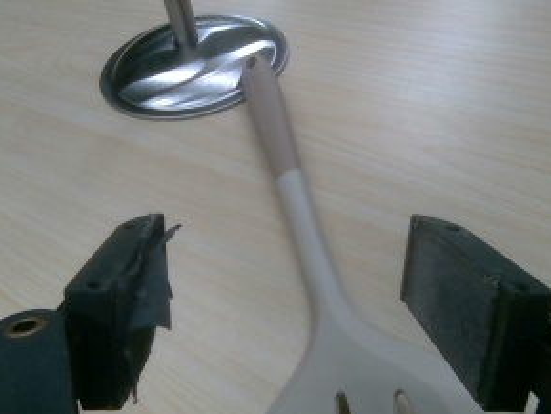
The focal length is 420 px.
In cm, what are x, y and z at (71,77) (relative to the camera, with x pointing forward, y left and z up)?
(32.8, 16.7, 10.6)

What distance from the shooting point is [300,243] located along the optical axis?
0.203 meters

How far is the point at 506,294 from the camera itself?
7.0 cm

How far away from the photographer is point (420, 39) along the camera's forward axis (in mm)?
316

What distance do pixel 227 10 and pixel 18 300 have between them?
0.300 meters

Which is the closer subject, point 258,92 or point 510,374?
point 510,374

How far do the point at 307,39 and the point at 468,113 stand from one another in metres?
0.138

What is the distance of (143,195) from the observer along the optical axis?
23.7 centimetres

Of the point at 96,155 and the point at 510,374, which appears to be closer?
the point at 510,374

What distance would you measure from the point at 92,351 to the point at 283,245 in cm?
14.7

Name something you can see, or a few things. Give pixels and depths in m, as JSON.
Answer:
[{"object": "spatula", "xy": [307, 262], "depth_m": 0.195}]

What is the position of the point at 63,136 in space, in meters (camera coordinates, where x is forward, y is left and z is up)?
(0.279, 0.148, 0.049)

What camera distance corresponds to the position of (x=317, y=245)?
20.2 cm

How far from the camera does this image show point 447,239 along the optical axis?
86 millimetres

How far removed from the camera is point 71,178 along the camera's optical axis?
0.826 feet

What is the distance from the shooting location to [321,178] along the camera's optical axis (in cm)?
23.5

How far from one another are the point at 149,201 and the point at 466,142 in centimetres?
18.4

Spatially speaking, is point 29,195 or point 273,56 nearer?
point 29,195
